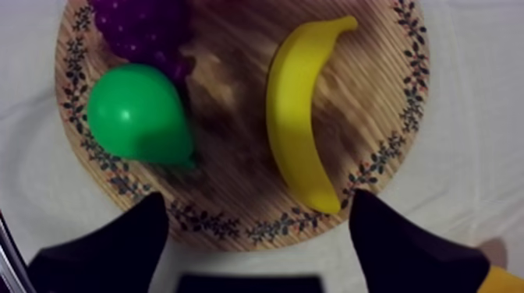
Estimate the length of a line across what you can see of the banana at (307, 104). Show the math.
Physical size ≈ 12.7 cm
Edges: (298, 200), (315, 21)
Size in the image = sqrt((315 - 298)^2 + (200 - 21)^2) = 180 px
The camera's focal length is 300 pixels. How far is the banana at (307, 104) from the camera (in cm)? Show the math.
Distance from the camera = focal length * physical size / size in the image = 300 * 12.7 / 180 = 21.2 cm
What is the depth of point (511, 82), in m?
0.25
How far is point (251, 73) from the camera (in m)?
0.22
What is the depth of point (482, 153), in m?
0.26
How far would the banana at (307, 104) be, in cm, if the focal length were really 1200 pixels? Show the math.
Distance from the camera = focal length * physical size / size in the image = 1200 * 12.7 / 180 = 84.7 cm
